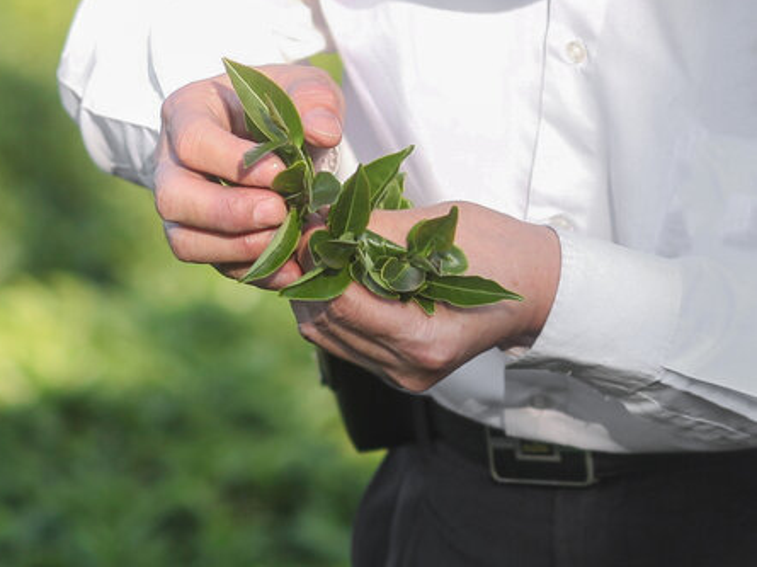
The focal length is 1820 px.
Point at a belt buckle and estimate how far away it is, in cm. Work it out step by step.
Position in the image: (538, 462)
Opposite edges: (489, 452), (596, 477)
Span in the image = √((596 − 489)² + (477 − 452)²) = 110 px
True span ≈ 5.4 cm
Distance from the camera = focal length × true span / span in the image = 1820 × 5.4 / 110 = 89.3 cm
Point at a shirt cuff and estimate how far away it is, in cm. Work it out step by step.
Position in the image: (608, 315)
Opposite edges: (584, 380), (633, 251)
Span in the image = √((633 − 584)² + (380 − 251)²) = 138 px
True span ≈ 6.0 cm
Distance from the camera = focal length × true span / span in the image = 1820 × 6.0 / 138 = 79.1 cm
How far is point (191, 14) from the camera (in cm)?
90.6
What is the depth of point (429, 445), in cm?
96.2
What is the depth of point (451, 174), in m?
0.873
